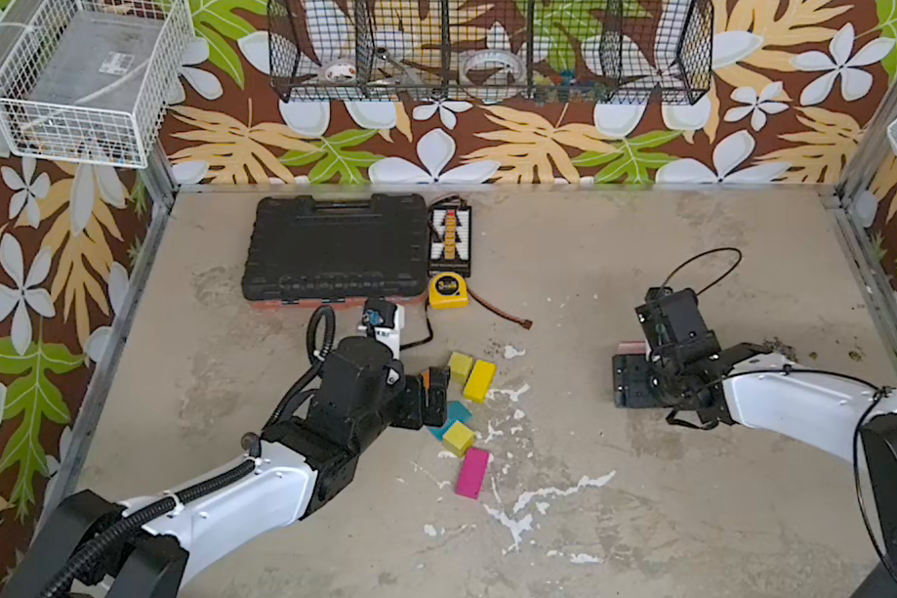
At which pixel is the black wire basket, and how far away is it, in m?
(396, 21), 1.007 m
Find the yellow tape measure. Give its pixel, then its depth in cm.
(447, 289), 106.8 cm
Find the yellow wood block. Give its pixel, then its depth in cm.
(476, 390), 97.6 cm
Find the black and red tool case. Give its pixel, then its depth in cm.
(304, 250), 109.7 cm
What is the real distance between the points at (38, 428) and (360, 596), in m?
0.465
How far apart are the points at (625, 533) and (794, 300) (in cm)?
46.1
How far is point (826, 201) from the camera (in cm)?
123.5
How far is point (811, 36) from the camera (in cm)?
104.4
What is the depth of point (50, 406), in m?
0.934
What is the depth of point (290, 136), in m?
1.187
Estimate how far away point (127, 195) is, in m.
1.151
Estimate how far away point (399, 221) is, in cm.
113.8
